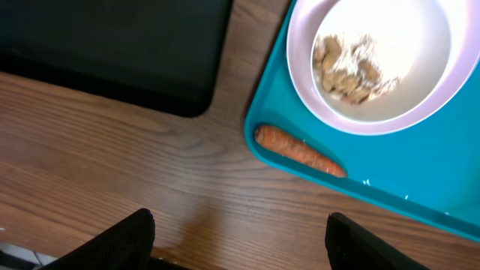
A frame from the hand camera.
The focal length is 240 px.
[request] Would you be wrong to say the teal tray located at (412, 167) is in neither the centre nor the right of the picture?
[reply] yes
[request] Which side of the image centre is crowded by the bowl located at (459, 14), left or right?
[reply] right
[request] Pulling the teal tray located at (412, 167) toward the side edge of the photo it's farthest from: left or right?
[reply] left
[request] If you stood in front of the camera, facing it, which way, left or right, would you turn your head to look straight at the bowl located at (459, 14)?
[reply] left
